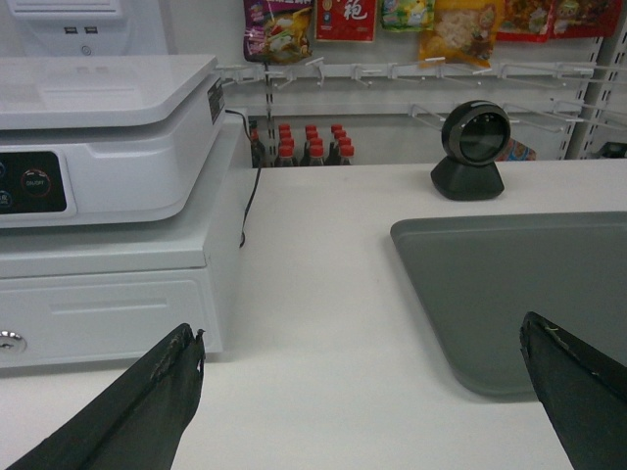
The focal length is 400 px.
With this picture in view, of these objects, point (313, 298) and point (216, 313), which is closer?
point (216, 313)

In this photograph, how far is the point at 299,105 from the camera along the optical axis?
1106mm

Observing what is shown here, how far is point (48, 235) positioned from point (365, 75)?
967mm

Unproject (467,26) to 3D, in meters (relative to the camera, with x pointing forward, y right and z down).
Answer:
(0.975, 0.368, -0.535)

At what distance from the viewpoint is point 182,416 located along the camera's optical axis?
9.0cm

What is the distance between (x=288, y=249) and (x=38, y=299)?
0.258 metres

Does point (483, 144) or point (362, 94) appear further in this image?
point (362, 94)

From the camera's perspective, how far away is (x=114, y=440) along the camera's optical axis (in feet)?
0.213

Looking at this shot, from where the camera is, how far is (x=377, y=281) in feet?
1.359

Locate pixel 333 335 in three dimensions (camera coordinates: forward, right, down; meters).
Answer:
(0.344, 0.012, 0.082)

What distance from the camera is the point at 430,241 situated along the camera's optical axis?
1.566ft

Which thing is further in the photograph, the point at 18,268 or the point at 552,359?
the point at 18,268

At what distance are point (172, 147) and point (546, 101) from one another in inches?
47.47

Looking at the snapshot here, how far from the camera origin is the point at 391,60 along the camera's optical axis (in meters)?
1.058

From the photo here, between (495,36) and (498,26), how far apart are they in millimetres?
22

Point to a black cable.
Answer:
[252,196]

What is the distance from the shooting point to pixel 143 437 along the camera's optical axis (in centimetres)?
7.4

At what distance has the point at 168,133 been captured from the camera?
0.821 feet

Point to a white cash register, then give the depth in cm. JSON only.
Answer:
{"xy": [99, 176], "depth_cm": 23.9}
